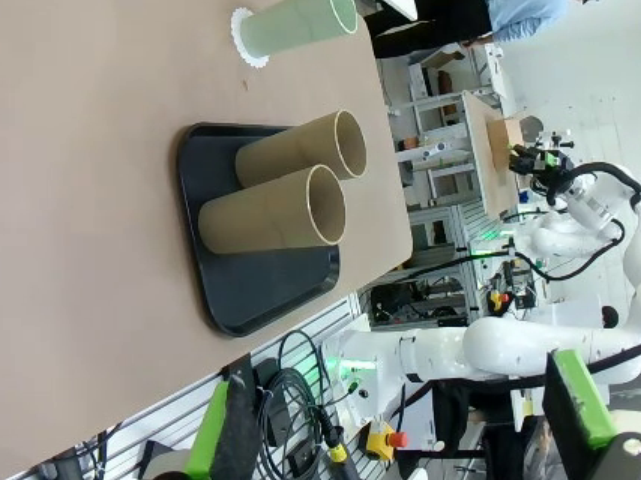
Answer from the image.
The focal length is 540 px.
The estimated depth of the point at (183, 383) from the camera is 57.0 centimeters.
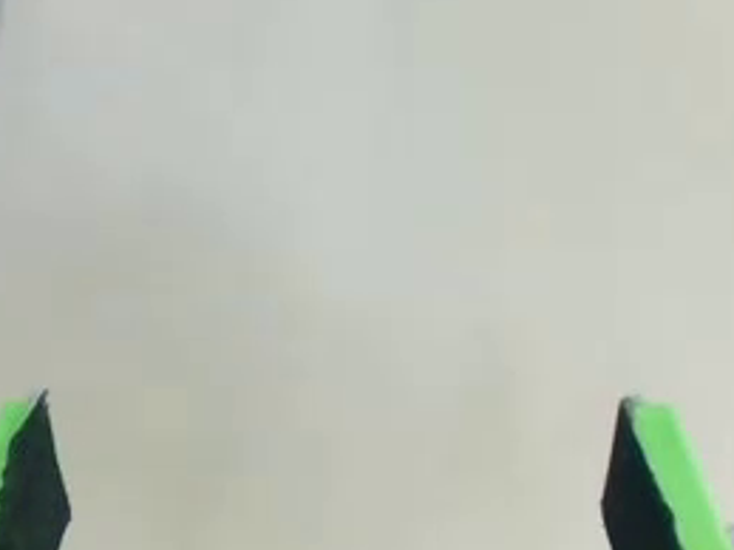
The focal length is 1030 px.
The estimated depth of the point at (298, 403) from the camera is 42.7 centimeters.
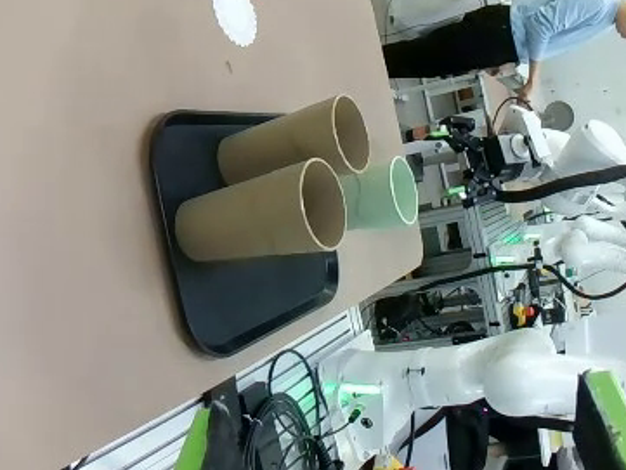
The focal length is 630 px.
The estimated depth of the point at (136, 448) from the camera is 71.8 centimeters.
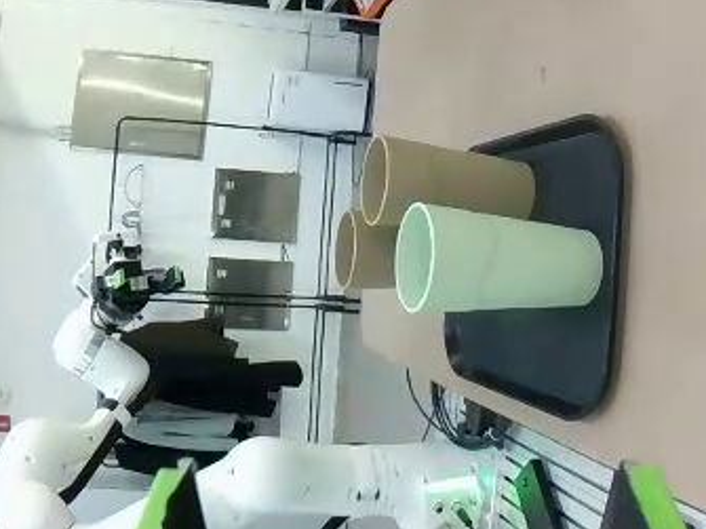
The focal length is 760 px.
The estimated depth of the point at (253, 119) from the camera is 457.0 centimeters.
